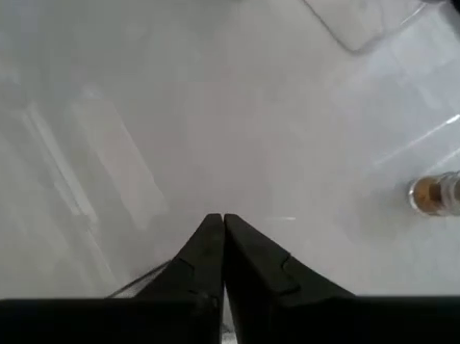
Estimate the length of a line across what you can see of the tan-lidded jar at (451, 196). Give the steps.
Physical size ≈ 3.9 cm
Opposite edges: (448, 173), (454, 215)
Apparent size = √((454 − 448)² + (215 − 173)²) = 42 px
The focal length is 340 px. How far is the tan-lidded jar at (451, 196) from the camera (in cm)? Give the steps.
Depth = focal length × physical size / apparent size = 340 × 3.9 / 42 = 31.6 cm
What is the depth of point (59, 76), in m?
0.334
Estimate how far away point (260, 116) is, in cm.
34.7
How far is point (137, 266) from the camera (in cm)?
31.3
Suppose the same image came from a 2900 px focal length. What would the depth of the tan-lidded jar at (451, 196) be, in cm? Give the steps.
Depth = focal length × physical size / apparent size = 2900 × 3.9 / 42 = 269.3 cm
